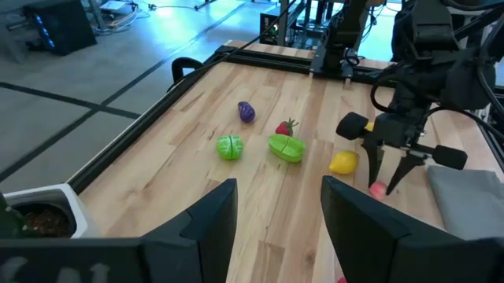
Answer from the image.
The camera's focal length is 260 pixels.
Find the depth of the yellow lemon at (345, 159). Measure in mm. Tell me briefly. 455 mm, roughly.
width of the yellow lemon at (345, 159), in mm? Tell me briefly. Around 46 mm, I'd say.
Report the depth value at the red strawberry. Measure in mm. Tell me briefly. Somewhere near 541 mm.
